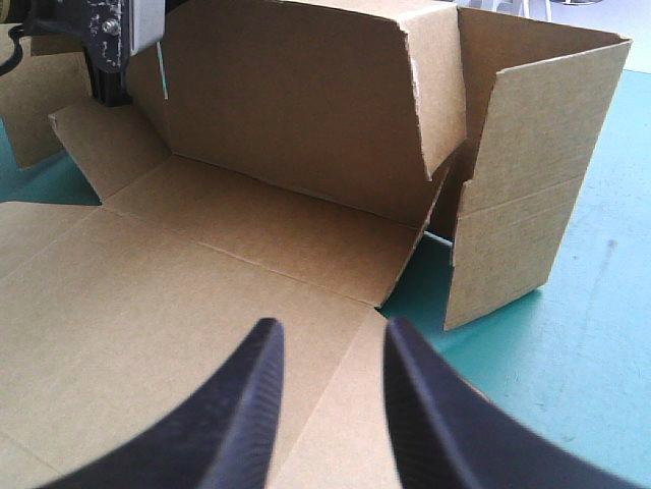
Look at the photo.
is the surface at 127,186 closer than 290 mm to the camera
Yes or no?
no

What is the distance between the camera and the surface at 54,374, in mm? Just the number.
317

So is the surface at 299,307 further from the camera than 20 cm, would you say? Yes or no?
yes

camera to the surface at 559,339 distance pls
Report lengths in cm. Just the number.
34.3

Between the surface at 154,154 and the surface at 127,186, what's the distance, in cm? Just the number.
4.2

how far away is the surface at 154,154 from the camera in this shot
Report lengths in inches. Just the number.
18.9

